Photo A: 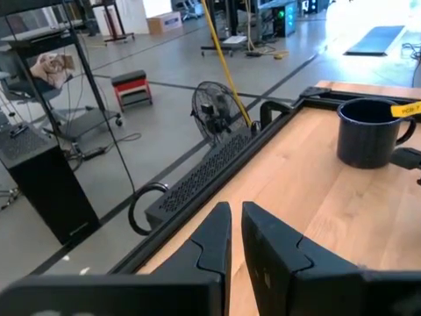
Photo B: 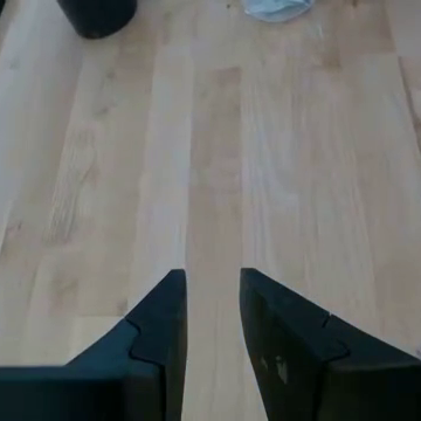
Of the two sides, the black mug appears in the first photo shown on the right.
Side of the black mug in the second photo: left.
